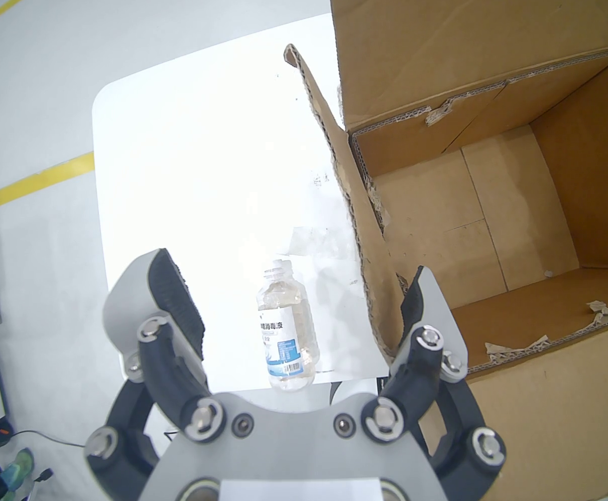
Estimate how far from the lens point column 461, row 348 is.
~8.6 centimetres
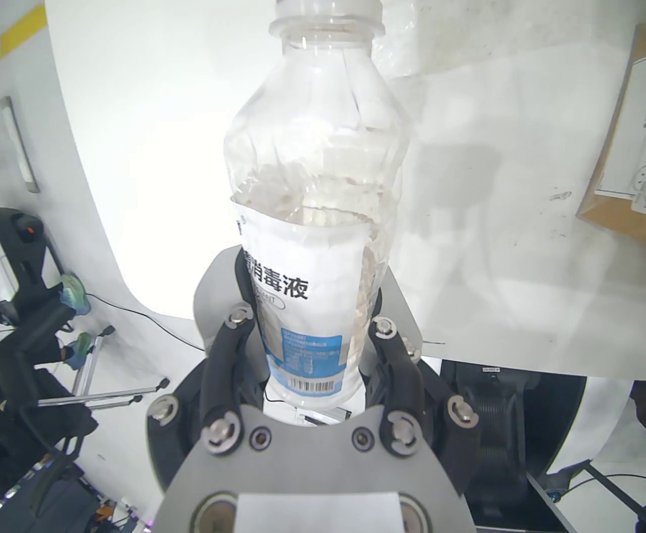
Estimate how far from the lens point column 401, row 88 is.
~14.8 centimetres
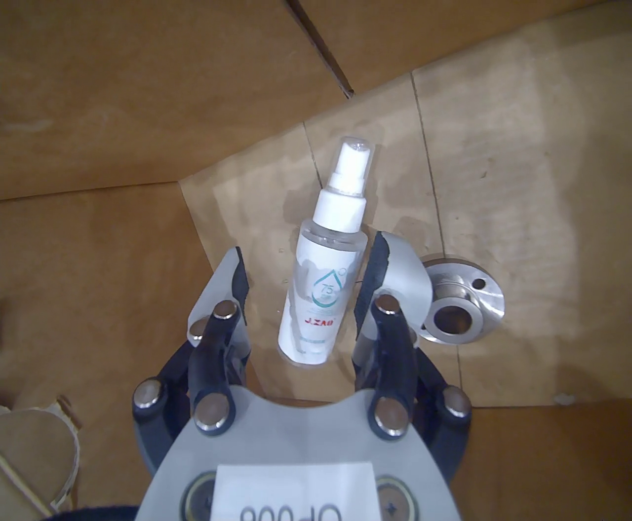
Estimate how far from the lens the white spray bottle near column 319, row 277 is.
~11.8 centimetres
